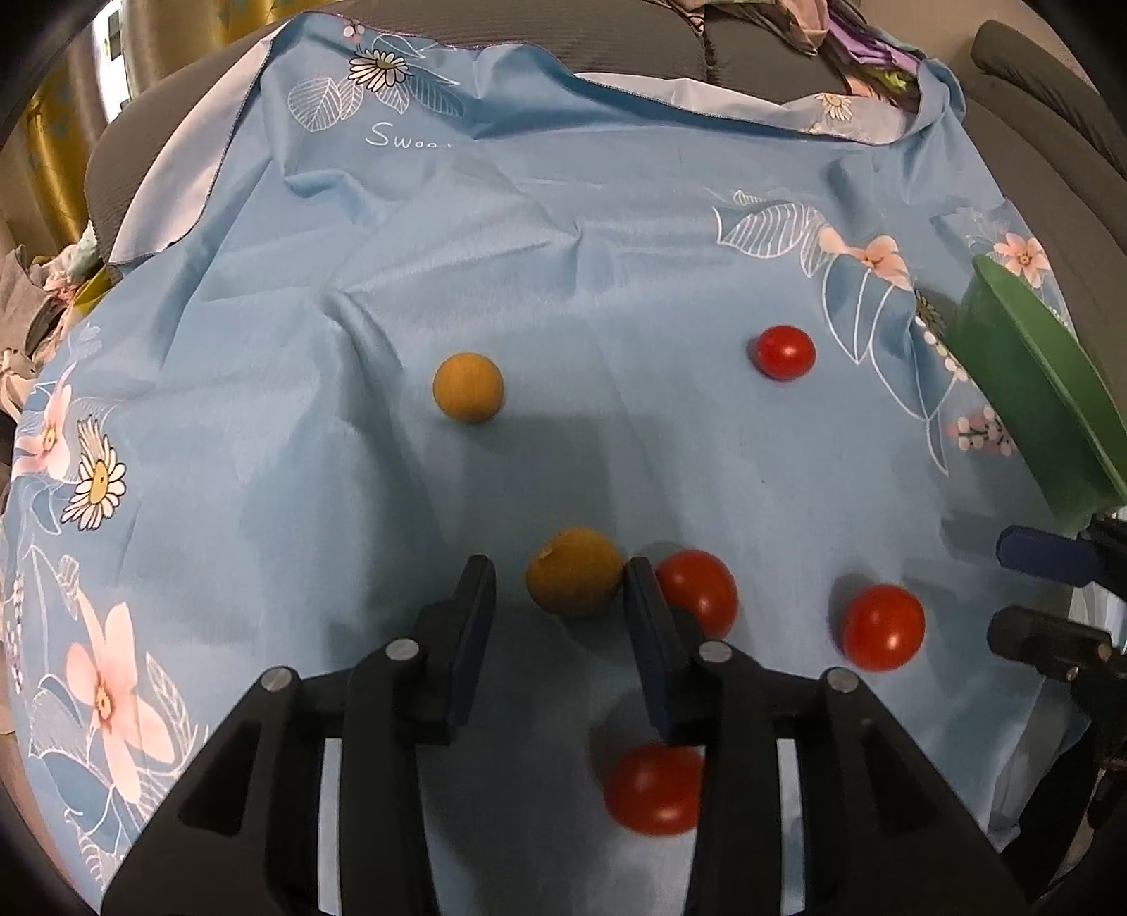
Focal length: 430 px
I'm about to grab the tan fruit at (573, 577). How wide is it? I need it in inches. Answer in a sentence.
A grasp on the tan fruit at (573, 577) requires a jaw opening of about 1in.
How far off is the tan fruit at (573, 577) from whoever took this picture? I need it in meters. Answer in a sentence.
The depth of the tan fruit at (573, 577) is 0.11m.
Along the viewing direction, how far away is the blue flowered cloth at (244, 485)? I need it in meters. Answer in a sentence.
The depth of the blue flowered cloth at (244, 485) is 0.12m.
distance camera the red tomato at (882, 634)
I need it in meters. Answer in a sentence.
The depth of the red tomato at (882, 634) is 0.10m.
